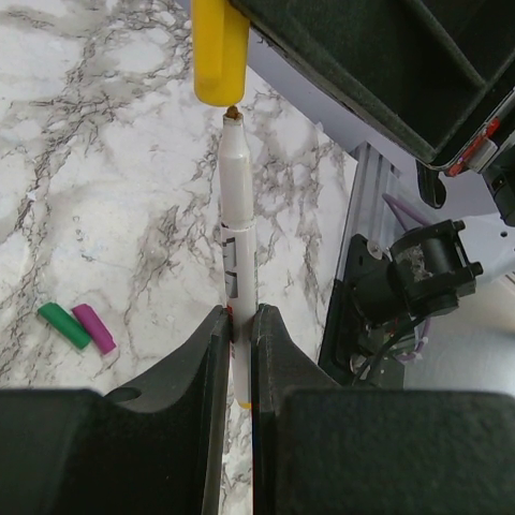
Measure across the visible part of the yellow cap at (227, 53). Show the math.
Real span ≈ 1.1 cm
Opposite edges: (193, 53), (247, 53)
Span in the image = 247 − 193 = 54 px
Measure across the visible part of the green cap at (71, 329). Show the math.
Real span ≈ 4.1 cm
Opposite edges: (44, 306), (88, 344)
Span in the image = √((88 − 44)² + (344 − 306)²) = 58 px
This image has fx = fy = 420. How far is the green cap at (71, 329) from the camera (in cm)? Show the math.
Depth = focal length × real span ÷ span in the image = 420 × 4.1 ÷ 58 = 29.7 cm
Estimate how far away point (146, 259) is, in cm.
37.3
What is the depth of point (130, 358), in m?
0.328
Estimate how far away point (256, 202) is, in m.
0.489
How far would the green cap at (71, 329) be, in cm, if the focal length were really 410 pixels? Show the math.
Depth = focal length × real span ÷ span in the image = 410 × 4.1 ÷ 58 = 29.0 cm
